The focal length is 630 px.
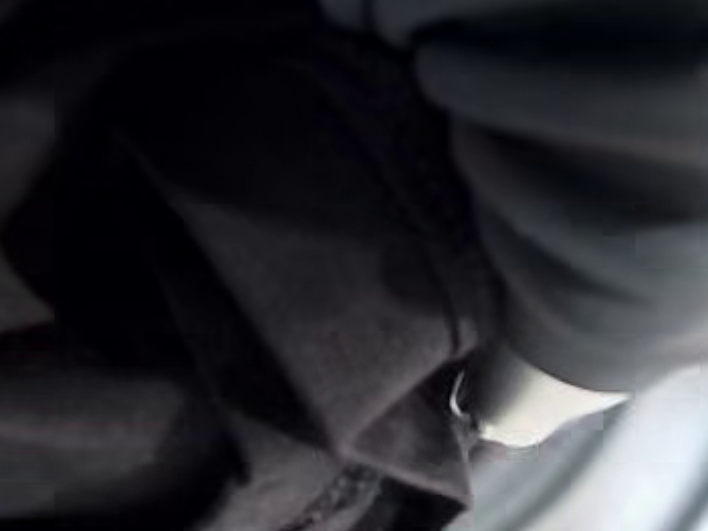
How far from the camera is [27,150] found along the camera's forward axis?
6.8 centimetres

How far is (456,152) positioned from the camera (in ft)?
0.23

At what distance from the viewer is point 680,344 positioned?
0.262 ft

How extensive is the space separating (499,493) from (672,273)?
22.5cm

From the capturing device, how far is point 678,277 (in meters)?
0.07

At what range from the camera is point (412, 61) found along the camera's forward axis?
8.2cm

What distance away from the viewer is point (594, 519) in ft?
0.80

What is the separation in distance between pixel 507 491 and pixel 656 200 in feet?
0.75

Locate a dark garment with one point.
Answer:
(113, 322)

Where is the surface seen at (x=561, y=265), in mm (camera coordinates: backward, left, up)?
(-71, -23, 0)

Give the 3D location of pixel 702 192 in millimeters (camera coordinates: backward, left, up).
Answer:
(-63, -33, 7)

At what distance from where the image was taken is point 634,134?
6.0cm

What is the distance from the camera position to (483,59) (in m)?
0.07
